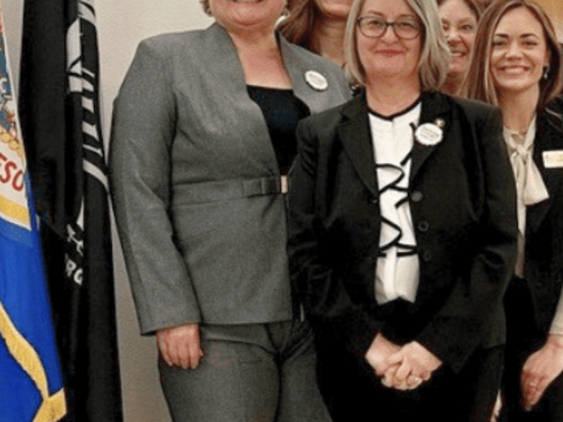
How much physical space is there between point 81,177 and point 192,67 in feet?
1.03

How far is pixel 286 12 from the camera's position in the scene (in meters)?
2.96

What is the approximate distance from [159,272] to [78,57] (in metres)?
0.46

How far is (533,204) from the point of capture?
2.70 meters

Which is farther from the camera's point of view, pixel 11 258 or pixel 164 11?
pixel 164 11

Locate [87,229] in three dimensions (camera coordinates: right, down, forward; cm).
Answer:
(-39, 4, 261)

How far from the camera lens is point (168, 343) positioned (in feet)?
8.40

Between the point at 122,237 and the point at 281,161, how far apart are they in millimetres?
354

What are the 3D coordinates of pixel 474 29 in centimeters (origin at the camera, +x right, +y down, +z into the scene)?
(45, -42, 303)

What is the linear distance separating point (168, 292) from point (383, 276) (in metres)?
0.43

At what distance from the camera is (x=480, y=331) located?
238 centimetres

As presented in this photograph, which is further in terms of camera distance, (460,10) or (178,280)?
(460,10)

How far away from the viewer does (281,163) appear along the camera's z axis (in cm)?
265

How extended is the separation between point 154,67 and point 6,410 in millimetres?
730

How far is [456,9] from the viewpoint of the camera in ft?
9.96

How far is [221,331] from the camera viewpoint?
259 cm

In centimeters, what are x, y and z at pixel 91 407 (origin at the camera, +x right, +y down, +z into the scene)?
(-38, 39, 264)

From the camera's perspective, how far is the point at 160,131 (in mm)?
2592

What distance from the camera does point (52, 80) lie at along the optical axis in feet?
8.42

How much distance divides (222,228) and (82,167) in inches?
11.9

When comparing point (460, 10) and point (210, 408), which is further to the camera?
point (460, 10)
